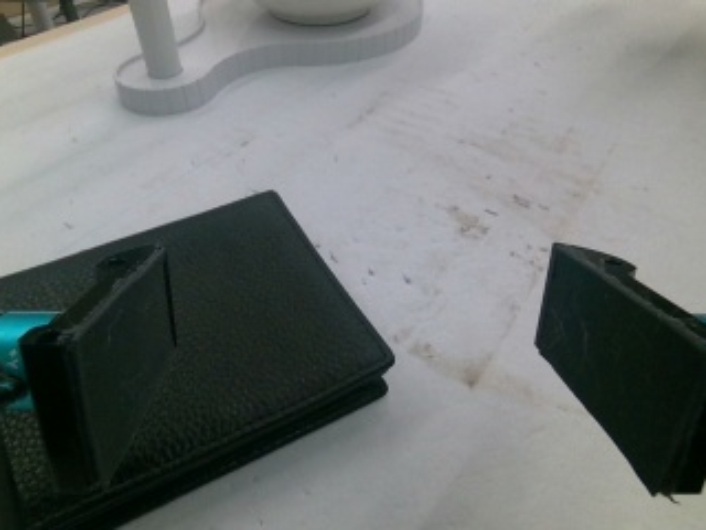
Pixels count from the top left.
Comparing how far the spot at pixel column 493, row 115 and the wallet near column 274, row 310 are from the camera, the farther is the spot at pixel column 493, row 115.
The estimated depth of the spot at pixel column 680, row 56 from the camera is 13 inches.
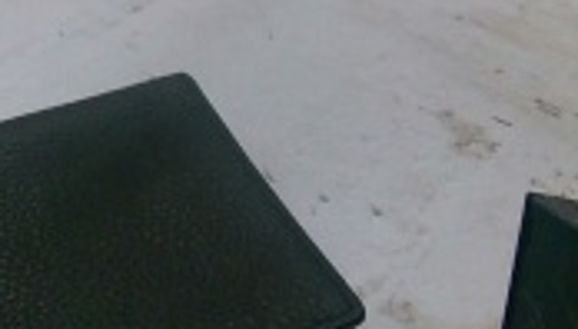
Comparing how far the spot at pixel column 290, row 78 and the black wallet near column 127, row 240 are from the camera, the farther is the spot at pixel column 290, row 78.
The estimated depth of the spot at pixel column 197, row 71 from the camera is 9 inches.
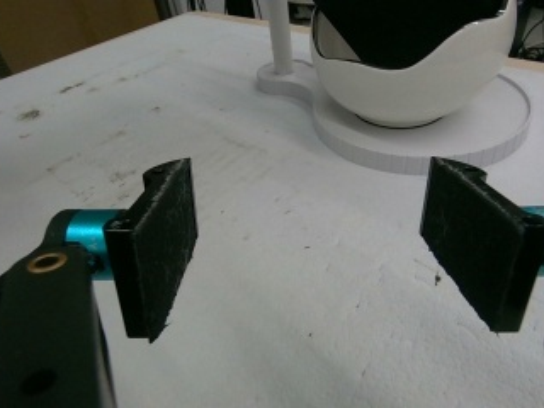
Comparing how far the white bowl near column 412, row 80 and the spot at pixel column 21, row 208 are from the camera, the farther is the spot at pixel column 21, row 208.
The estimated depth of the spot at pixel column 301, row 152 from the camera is 11 inches.
